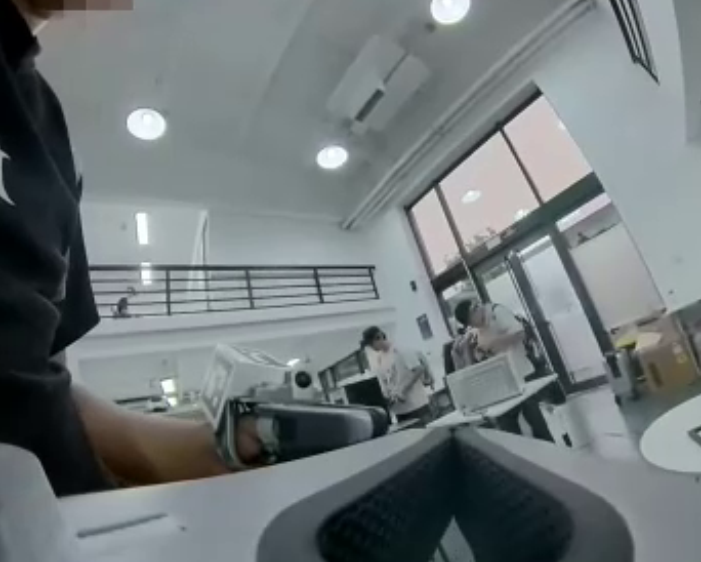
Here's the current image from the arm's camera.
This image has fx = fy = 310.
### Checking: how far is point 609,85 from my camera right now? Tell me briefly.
Its depth is about 8.5 feet.

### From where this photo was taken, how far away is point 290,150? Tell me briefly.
Point 290,150 sits about 19.8 feet away.

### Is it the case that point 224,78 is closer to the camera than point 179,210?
Yes.

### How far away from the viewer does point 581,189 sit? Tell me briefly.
Looks like 10.8 feet.

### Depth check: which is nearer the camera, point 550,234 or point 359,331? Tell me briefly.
Point 550,234 is nearer the lens.

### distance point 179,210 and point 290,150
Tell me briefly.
Around 7.8 feet, point to point.

